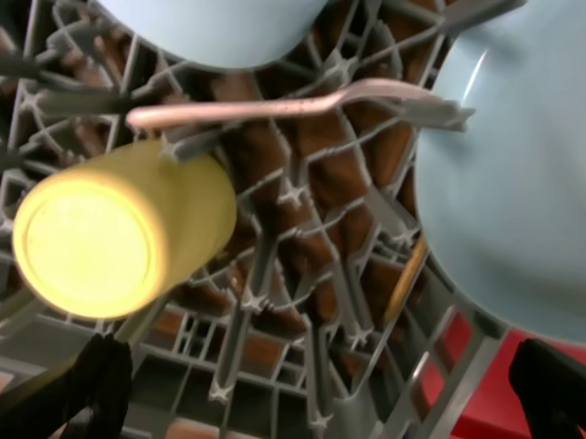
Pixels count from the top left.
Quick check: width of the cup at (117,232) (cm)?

5.4 centimetres

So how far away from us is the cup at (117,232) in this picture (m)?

0.136 metres

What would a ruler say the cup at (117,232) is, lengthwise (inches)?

3.9 inches

